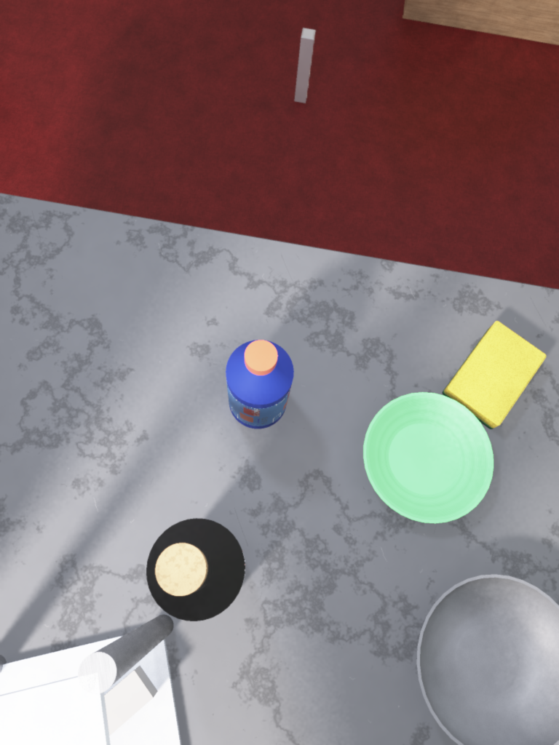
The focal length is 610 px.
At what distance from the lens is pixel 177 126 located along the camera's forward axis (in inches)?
73.93

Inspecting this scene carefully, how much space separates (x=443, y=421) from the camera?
0.704 m

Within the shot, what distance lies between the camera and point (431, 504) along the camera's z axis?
0.673 metres

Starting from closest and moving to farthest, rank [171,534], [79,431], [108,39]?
[171,534]
[79,431]
[108,39]

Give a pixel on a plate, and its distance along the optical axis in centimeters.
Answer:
(428, 457), 69.5 centimeters

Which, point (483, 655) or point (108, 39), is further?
point (108, 39)

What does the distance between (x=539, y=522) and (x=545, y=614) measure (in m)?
0.099

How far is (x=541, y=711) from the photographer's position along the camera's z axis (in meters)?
0.611

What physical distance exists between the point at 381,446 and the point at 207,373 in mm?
217

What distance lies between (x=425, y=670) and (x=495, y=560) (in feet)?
0.462

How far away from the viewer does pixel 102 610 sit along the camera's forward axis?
63.3 centimetres

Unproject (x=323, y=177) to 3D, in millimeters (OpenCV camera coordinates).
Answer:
(133, -589, 1850)

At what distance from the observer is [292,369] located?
23.76 inches

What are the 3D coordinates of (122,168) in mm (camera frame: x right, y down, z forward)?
(-466, -606, 1823)

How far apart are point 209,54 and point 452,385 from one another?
1.689 metres

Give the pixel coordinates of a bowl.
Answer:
(492, 663)

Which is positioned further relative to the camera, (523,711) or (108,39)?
(108,39)

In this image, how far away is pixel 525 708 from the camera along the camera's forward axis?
617 mm

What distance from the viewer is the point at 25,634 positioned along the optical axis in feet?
2.043
